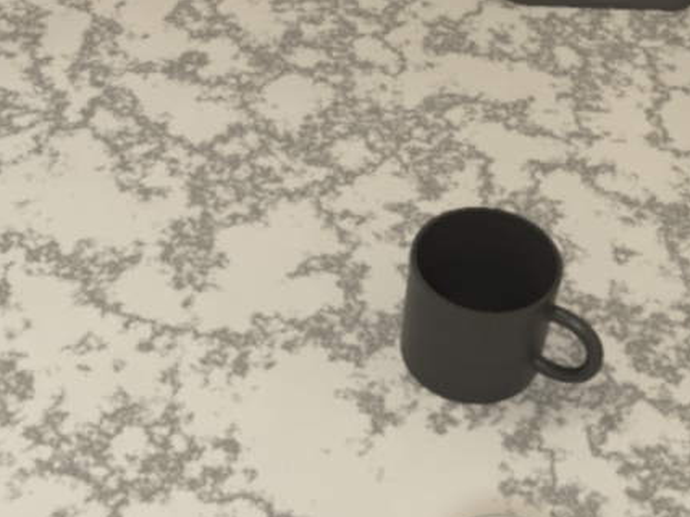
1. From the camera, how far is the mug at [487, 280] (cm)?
71.5 cm
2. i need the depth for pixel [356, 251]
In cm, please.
75.5 cm
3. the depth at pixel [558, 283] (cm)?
63.5 cm
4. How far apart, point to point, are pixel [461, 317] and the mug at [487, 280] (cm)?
9.8 cm
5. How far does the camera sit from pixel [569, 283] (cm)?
74.2 cm
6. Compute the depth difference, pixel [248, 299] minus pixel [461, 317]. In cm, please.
10.0 cm
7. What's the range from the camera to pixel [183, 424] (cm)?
65.5 cm
